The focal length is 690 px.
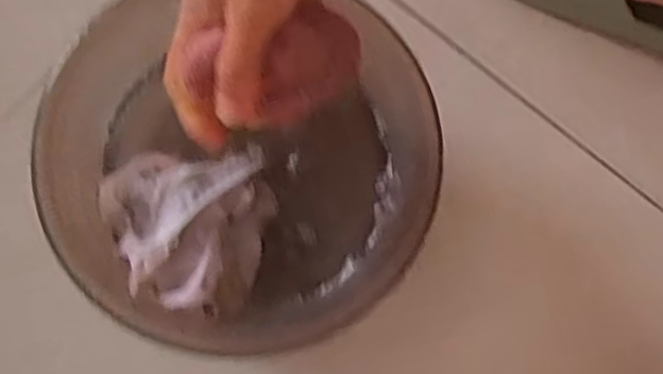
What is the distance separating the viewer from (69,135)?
42.6 centimetres

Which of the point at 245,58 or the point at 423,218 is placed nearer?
the point at 245,58

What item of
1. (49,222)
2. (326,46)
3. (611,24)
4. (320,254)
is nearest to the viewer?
(326,46)

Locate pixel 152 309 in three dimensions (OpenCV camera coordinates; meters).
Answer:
(-0.104, 0.071, 0.400)

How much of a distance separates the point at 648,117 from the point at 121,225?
18.14 inches

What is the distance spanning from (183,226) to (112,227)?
0.054 m

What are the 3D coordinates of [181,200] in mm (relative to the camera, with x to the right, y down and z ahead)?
(-92, 8, 423)

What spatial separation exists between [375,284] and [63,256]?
0.182 m

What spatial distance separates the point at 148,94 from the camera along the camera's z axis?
477 millimetres

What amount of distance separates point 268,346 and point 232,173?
117 mm

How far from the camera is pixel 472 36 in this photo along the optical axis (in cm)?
61.6

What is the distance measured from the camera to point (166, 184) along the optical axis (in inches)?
16.82

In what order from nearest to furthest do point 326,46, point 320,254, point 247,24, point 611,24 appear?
point 247,24 < point 326,46 < point 320,254 < point 611,24

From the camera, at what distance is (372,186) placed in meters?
0.471

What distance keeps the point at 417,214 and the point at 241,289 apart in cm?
12.5

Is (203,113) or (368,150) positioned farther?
(368,150)

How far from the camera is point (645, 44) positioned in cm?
52.2

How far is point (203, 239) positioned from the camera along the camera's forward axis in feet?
1.389

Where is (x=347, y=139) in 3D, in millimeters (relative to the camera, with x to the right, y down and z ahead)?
(11, -32, 471)

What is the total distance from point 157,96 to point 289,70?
6.81 inches

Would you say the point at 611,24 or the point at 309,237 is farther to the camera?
the point at 611,24

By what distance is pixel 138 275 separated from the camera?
403mm

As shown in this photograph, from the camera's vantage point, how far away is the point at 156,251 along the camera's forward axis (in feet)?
1.357
